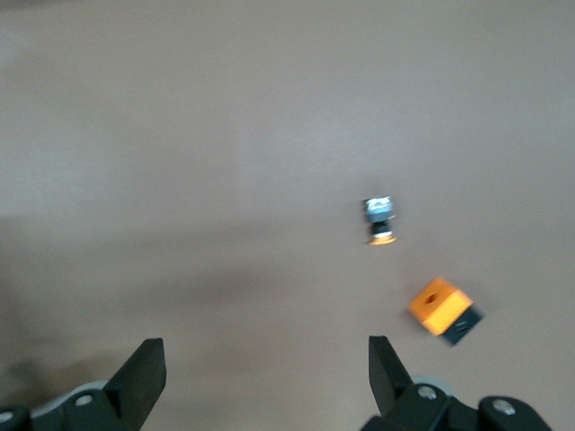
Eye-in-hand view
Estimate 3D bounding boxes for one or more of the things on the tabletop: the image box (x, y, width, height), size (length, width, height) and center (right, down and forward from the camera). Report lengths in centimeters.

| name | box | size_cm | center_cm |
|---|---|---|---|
| orange and black block | [409, 277, 73, 68] | [7.9, 7.5, 7.4] | [25.8, 15.6, 57.3] |
| small toy figure | [364, 196, 32, 49] | [7.7, 4.4, 2.4] | [15.4, 0.8, 58.2] |

